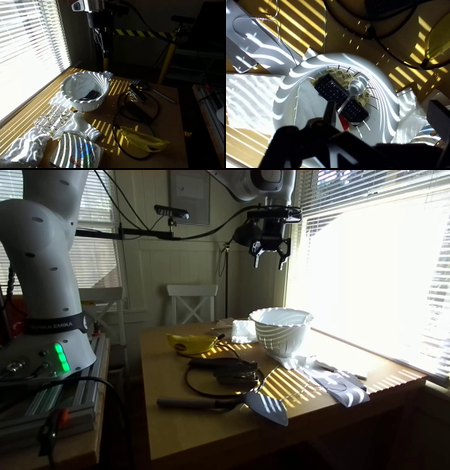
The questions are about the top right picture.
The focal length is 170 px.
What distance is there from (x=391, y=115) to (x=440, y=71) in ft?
0.80

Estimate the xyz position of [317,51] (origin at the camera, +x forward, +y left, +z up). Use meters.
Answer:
(0.486, 0.058, 0.090)

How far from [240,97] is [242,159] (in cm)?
20.9

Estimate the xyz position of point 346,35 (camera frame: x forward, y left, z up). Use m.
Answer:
(0.475, -0.024, 0.135)

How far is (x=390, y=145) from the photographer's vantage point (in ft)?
0.31

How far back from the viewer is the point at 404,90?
50.5 cm

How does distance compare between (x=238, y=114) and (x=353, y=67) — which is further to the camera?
(x=238, y=114)

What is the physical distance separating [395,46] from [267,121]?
43.5cm

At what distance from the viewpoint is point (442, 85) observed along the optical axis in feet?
1.66

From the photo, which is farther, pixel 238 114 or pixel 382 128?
pixel 238 114

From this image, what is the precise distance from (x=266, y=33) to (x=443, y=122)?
46.8cm

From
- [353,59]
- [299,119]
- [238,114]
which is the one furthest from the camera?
[238,114]

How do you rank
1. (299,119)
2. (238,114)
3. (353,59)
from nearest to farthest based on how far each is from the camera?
(353,59)
(299,119)
(238,114)

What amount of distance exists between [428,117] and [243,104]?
1.676 feet

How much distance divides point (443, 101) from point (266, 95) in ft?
1.70

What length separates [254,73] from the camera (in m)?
0.50

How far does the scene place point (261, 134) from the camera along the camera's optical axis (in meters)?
0.54

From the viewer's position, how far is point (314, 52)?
1.589ft

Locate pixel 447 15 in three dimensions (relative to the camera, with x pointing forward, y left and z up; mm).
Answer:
(452, -302, 190)

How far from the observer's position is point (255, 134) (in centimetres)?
54.5

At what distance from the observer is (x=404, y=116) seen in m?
0.51

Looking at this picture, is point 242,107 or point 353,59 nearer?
point 353,59

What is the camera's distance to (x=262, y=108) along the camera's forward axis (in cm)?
51.7
